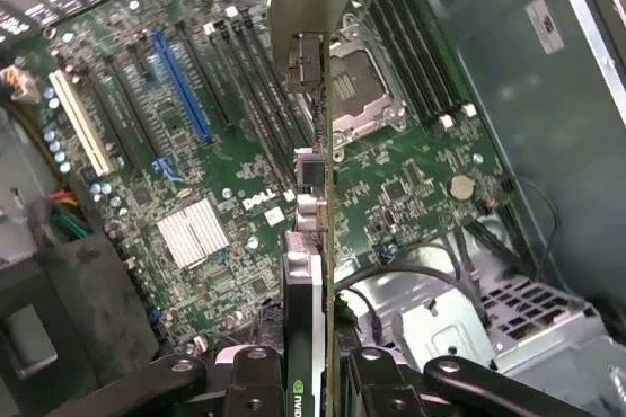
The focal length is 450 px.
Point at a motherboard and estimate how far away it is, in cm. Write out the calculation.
Pixel: (168, 113)
Opposite edges: (81, 200), (438, 28)
Apparent size = sqrt((438 - 81)**2 + (200 - 28)**2) = 396 px
Actual size ~ 31.1 cm
Depth = focal length * actual size / apparent size = 450 * 31.1 / 396 = 35.3 cm
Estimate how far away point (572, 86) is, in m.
0.245
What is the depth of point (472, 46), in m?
0.329
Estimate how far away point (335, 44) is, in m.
0.350
